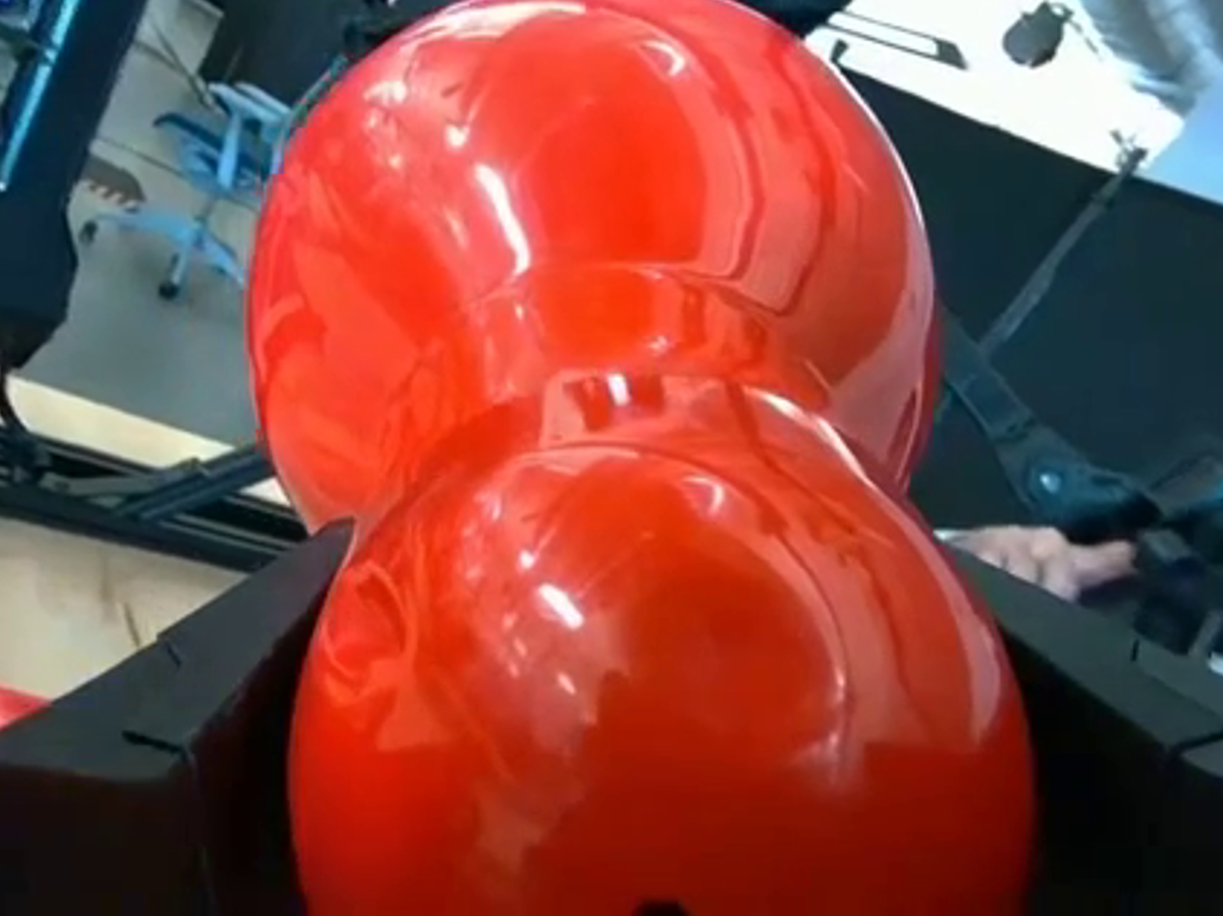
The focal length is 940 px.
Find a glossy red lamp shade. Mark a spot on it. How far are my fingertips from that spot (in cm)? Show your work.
Where the fingertips would meet: pixel (632, 565), depth ≈ 11.0 cm
Glossy red lamp shade: pixel (659, 700), depth ≈ 5.9 cm
Forward = object depth − fingertip depth = 5.9 − 11.0 = -5.1 cm
Right of the fingertips ≈ -0.3 cm
Down from the fingertips ≈ 0.0 cm
Total distance = √(forward² + right² + down²) = √((-5.1)² + (-0.3)² + 0.0²) = 5.1 cm
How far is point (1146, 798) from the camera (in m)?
0.062
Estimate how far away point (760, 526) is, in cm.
6.4
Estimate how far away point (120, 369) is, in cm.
267.6
